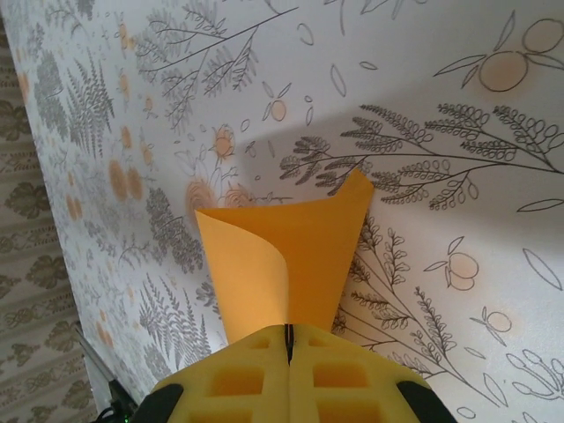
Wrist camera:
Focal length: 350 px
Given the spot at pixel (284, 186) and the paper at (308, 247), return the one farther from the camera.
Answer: The spot at pixel (284, 186).
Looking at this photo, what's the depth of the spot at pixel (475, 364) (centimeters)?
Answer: ~11.9 cm.
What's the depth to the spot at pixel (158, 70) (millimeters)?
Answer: ~225 mm.
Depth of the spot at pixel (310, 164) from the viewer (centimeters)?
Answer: ~15.1 cm.
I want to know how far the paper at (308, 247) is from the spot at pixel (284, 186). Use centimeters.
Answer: ~5.8 cm.
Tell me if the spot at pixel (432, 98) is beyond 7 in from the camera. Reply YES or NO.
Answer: NO.
